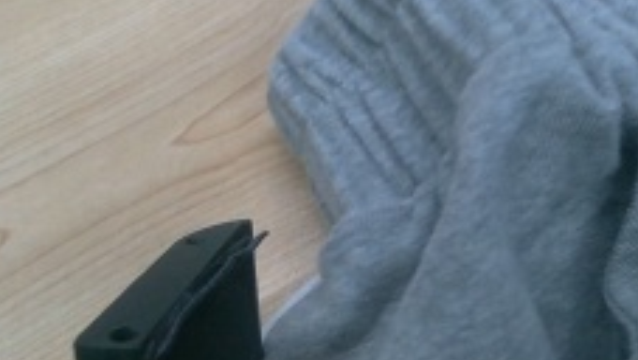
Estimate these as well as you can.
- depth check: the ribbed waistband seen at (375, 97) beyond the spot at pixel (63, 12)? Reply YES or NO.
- NO
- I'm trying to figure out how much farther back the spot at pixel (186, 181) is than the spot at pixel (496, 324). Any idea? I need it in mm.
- approximately 46 mm
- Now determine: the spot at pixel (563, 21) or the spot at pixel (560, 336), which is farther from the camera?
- the spot at pixel (563, 21)
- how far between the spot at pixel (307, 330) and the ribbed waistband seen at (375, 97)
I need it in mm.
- approximately 50 mm
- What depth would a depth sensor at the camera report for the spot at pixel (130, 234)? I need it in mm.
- approximately 130 mm
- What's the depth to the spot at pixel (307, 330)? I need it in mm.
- approximately 96 mm
